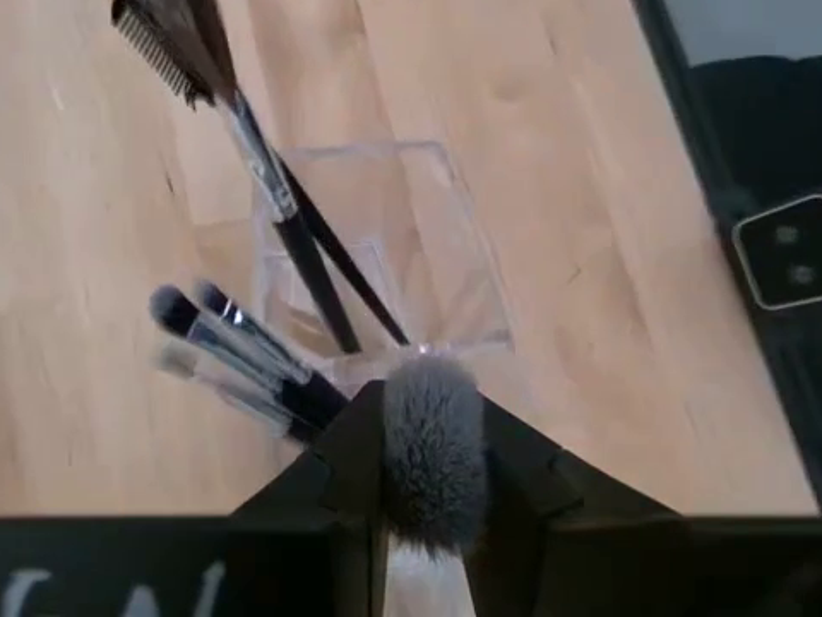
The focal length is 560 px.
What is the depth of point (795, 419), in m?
0.251
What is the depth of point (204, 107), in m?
0.222
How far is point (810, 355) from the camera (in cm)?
24.1
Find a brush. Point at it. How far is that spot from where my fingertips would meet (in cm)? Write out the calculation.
Where the fingertips would meet: pixel (420, 410), depth ≈ 11.0 cm
Brush: pixel (435, 499), depth ≈ 7.3 cm
Ahead = object depth - fingertip depth = 7.3 - 11.0 = -3.7 cm
Right of the fingertips ≈ -0.1 cm
Down from the fingertips ≈ 0.5 cm
Straight-line distance = √(ahead² + right² + down²) = √((-3.7)² + (-0.1)² + 0.5²) = 3.7 cm
